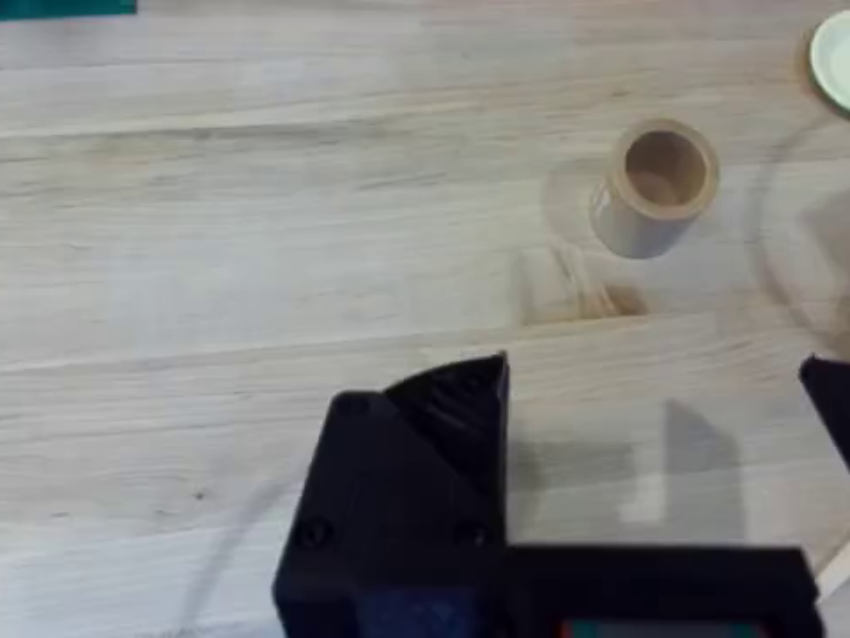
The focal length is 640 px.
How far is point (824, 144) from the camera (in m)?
0.414
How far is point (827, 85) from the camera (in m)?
0.413
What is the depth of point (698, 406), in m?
0.366
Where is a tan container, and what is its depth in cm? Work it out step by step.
Pixel: (661, 185)
Endpoints: (632, 255), (683, 125)
Apparent span = sqrt((683 - 632)^2 + (255 - 125)^2) = 140 px
Physical span ≈ 7.6 cm
Distance = focal length * physical span / apparent span = 640 * 7.6 / 140 = 34.7 cm
